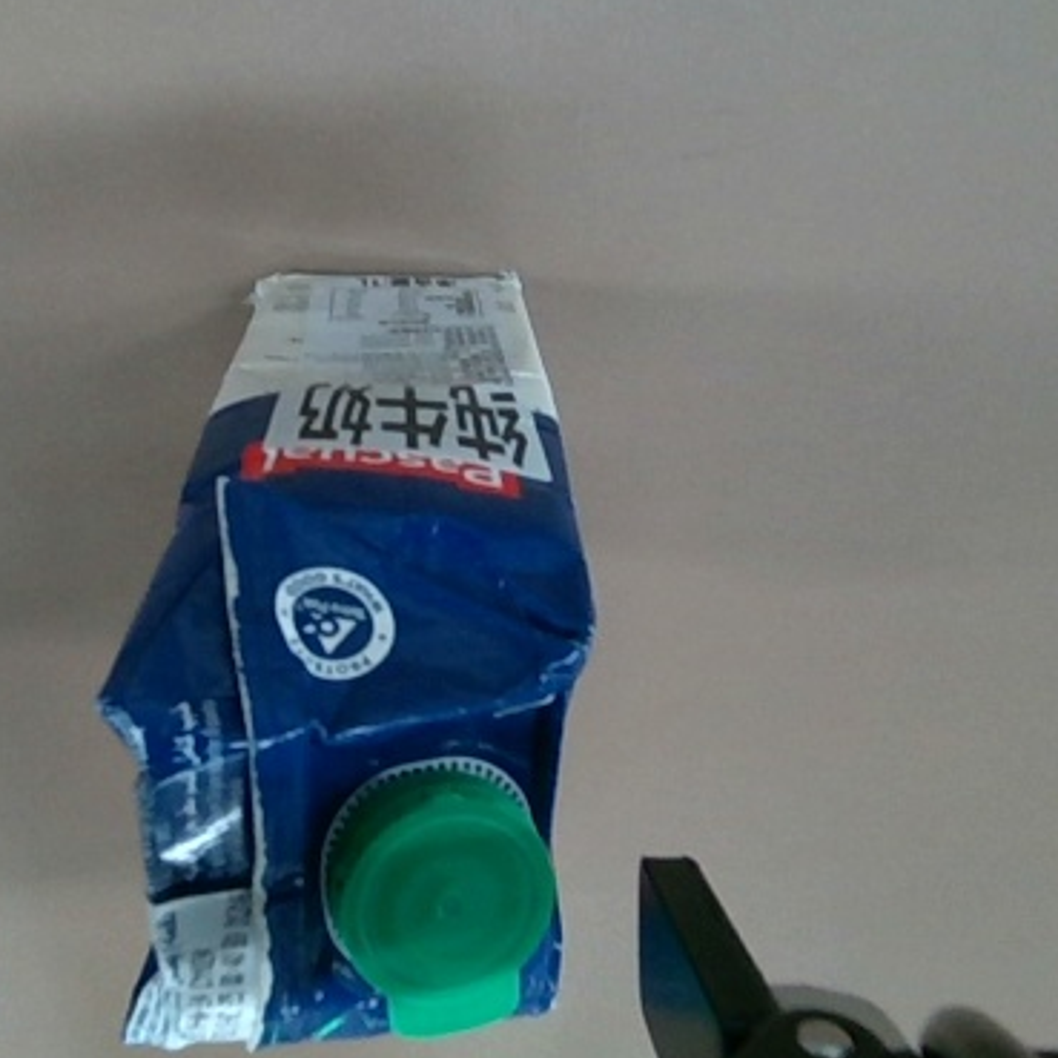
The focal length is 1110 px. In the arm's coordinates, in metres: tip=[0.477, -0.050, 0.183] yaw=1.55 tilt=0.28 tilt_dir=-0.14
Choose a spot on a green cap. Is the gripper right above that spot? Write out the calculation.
Green cap: at (440, 884)
Going straight down, the gripper lands at: (312, 878)
Error right in the picture: about 0.018 m
Error up in the picture: about 0.011 m
Picture right, in the arm's axes = (cos(yaw), sin(yaw)) = (cos(1.55), sin(1.55)) = (0.021, 1.000)
Picture up, in the arm's axes = (-sin(yaw), cos(yaw)) = (-1.000, 0.021)
Move = error right * picture right + error up * picture up = 0.018 * (0.021, 1.000) + 0.011 * (-1.000, 0.021) = (-0.011, 0.018) m
New position = tip + move = (0.477, -0.050) + (-0.011, 0.018) = (0.466, -0.032) m
Distance to move = sqrt((-0.011)^2 + 0.018^2) = 0.021 m
Lined up (within 0.02 m)? 0.021 >= 0.02, so no
